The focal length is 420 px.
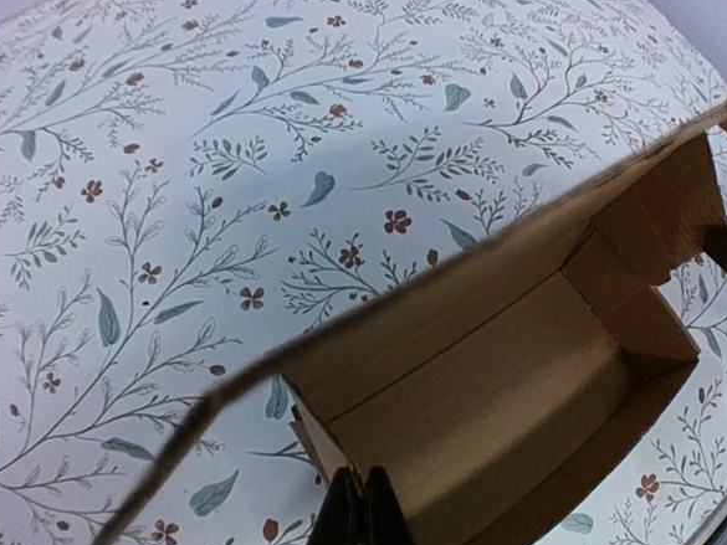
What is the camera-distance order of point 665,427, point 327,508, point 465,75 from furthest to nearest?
point 465,75 > point 665,427 > point 327,508

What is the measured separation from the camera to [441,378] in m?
0.205

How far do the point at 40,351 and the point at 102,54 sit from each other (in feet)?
0.839

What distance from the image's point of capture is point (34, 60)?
28.0cm

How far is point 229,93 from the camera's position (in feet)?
0.895

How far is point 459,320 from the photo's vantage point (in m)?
0.200

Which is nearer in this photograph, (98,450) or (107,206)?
(98,450)

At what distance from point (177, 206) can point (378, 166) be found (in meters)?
0.126

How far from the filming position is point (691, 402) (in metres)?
0.218

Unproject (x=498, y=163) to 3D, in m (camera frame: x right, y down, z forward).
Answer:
(0.092, -0.074, 0.271)

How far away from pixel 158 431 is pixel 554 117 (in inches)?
13.57

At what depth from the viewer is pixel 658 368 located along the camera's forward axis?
19.7 centimetres

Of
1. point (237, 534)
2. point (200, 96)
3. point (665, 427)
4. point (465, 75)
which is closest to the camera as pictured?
point (237, 534)

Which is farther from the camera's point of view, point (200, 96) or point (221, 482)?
point (200, 96)

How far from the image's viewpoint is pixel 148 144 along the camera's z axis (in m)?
0.251

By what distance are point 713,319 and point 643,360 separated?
0.364 ft

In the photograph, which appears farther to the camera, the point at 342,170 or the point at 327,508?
the point at 342,170

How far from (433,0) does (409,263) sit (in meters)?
0.280

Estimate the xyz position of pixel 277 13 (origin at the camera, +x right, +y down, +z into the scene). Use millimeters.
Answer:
(-74, -225, 315)

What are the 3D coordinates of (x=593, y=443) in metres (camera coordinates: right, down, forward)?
(0.120, 0.090, 0.187)

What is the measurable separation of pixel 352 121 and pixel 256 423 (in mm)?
198

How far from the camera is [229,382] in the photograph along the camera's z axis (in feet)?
0.651

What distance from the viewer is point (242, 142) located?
0.844 feet
